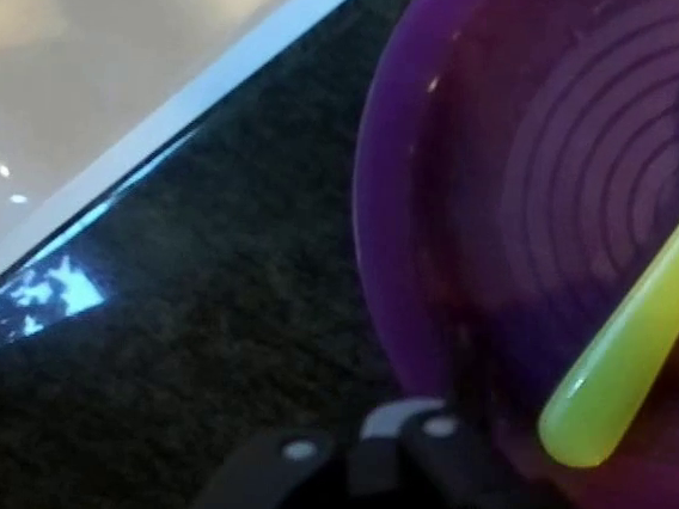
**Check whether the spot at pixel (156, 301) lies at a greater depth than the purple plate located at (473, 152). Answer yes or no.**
yes

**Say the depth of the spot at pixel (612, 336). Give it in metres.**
about 0.229 metres

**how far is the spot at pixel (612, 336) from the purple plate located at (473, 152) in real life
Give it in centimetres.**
about 6.3 centimetres

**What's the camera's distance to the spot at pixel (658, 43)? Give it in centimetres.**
about 21.3 centimetres

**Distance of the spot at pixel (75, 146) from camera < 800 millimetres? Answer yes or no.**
yes

